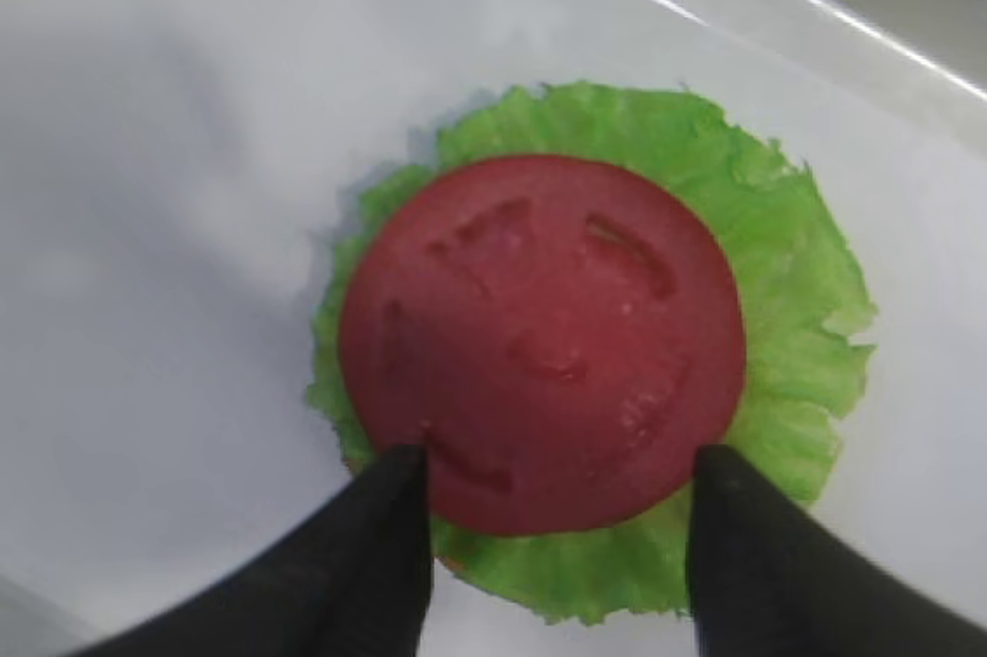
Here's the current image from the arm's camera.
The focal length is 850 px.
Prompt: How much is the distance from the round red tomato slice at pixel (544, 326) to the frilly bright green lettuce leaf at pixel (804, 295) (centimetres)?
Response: 5.8

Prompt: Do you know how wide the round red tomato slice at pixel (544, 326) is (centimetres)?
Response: 8.6

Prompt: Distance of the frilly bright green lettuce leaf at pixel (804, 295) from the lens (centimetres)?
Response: 18.4

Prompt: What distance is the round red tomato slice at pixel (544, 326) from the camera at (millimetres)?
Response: 170

